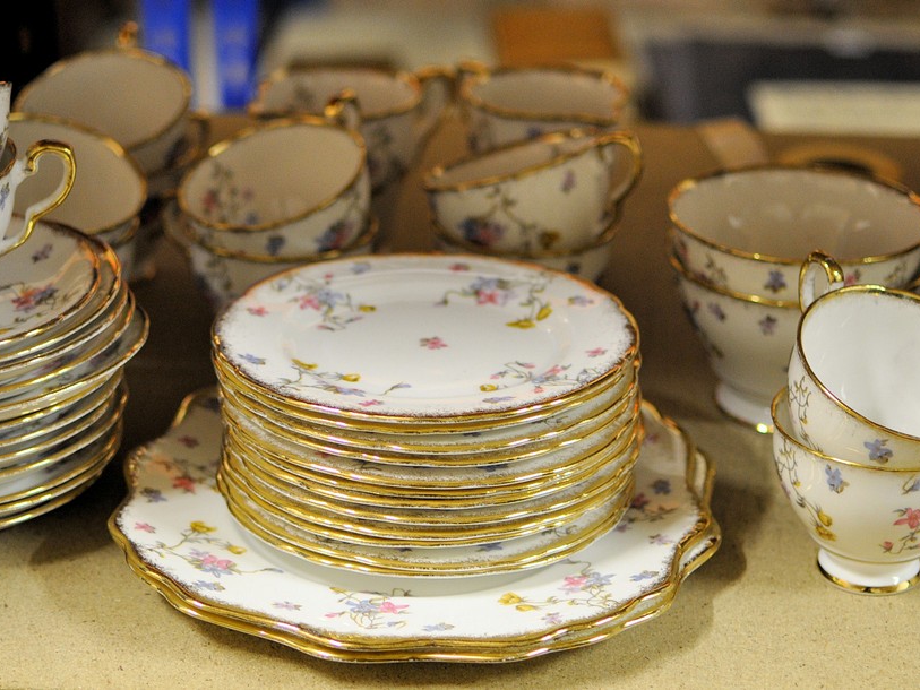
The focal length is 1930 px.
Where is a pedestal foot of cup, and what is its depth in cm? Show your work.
Position in the image: (868, 575)
Endpoints: (816, 563), (918, 580)
Size in the image = √((918 - 816)² + (580 - 563)²) = 103 px
True size ≈ 4.1 cm
Depth = focal length × true size / size in the image = 1930 × 4.1 / 103 = 76.8 cm
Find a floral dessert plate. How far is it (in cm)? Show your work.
Position in the image: (407, 607)
Endpoints: (114, 536), (706, 559)
Size in the image = √((706 - 114)² + (559 - 536)²) = 592 px
True size ≈ 22.8 cm
Depth = focal length × true size / size in the image = 1930 × 22.8 / 592 = 74.3 cm
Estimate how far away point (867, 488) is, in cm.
72.2
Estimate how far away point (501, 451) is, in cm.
72.2
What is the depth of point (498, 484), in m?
0.723
